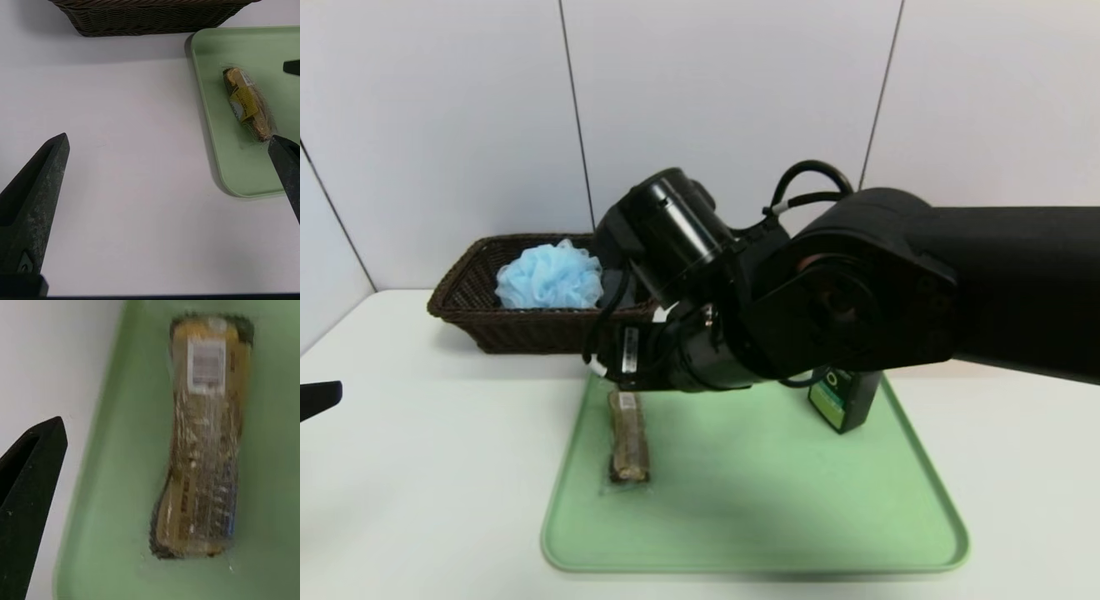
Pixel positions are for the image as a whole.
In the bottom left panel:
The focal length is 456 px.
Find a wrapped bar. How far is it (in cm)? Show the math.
Location: (203, 438)
Edges: (190, 557), (213, 313)
Apparent size = √((213 - 190)² + (557 - 313)²) = 245 px
Physical size ≈ 11.5 cm
Depth = focal length × physical size / apparent size = 456 × 11.5 / 245 = 21.4 cm
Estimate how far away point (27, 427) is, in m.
0.274
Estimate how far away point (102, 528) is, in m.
0.257
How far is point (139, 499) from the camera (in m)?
0.250
